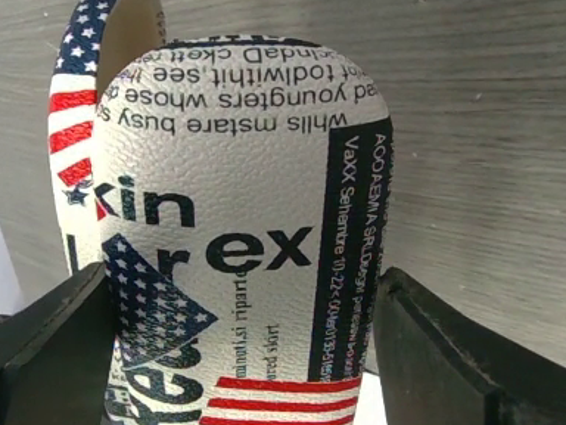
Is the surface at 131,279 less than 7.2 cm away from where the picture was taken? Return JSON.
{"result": false}
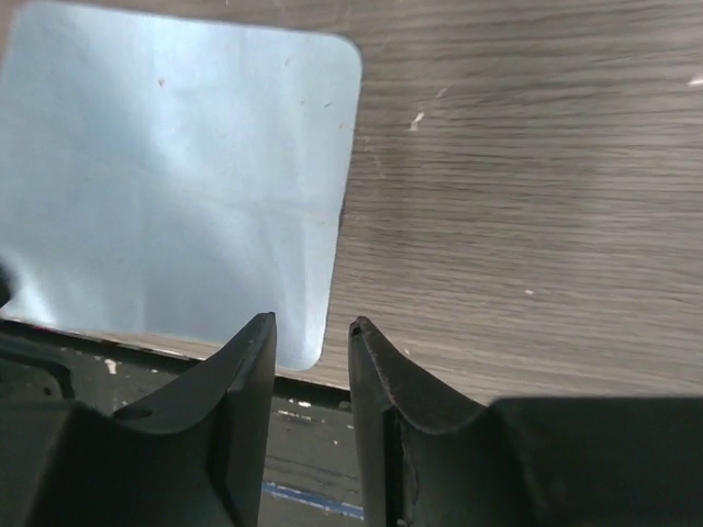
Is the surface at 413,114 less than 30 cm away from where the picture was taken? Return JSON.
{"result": true}
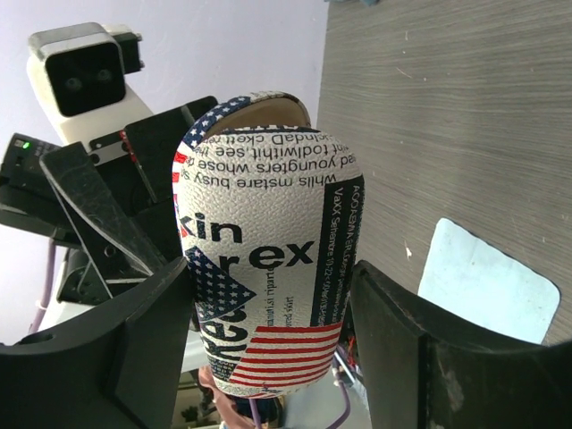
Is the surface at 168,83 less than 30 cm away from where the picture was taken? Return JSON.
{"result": false}
